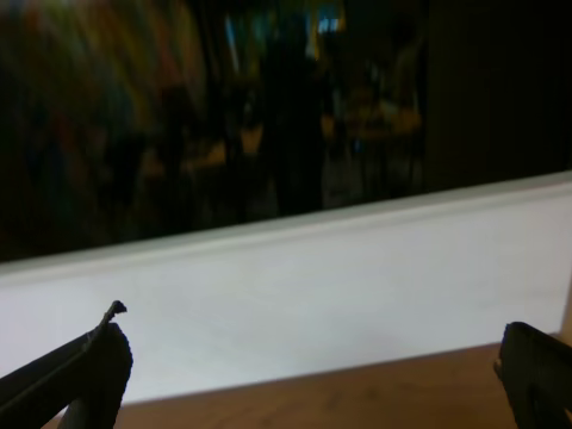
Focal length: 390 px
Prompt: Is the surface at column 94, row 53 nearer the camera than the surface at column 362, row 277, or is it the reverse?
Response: The surface at column 94, row 53, by the look of it.

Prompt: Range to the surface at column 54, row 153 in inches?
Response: That's 29.3 in.

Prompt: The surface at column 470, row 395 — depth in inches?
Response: That's 30.2 in.

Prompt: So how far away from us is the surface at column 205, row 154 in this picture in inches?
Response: Depth: 29.2 in.

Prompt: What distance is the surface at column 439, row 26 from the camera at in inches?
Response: Maybe 25.5 in.

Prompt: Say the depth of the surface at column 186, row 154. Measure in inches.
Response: Approximately 29.2 in.

